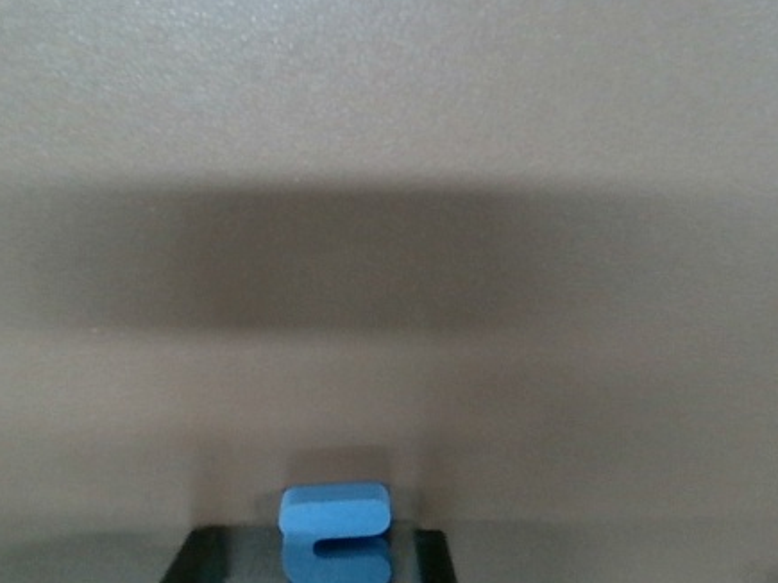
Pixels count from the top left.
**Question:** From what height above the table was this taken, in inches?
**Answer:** 5.3 inches

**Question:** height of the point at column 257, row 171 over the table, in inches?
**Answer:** 0.0 inches

